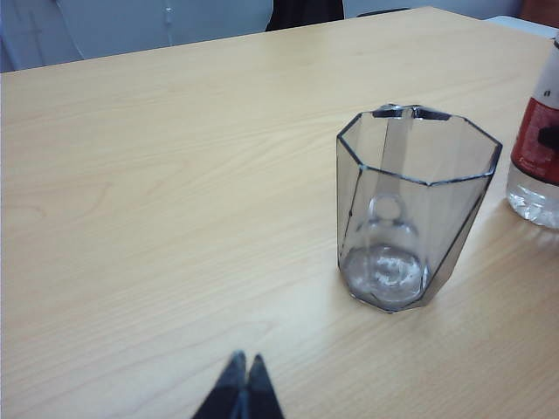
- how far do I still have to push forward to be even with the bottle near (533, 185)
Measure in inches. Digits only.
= 8.1
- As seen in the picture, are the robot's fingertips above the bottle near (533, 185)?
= no
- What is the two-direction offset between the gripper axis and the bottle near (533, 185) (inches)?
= right 7.5 / down 1.9
